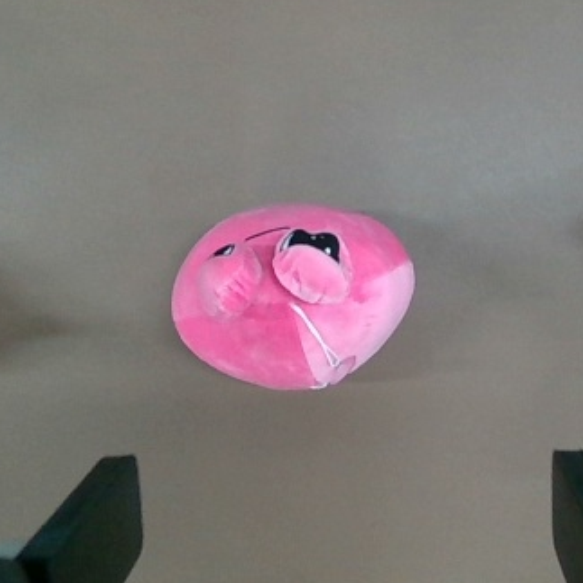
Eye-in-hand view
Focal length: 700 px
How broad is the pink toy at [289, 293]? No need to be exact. I'd say 0.17 m.
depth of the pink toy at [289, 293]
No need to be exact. It's roughly 0.48 m from the lens.
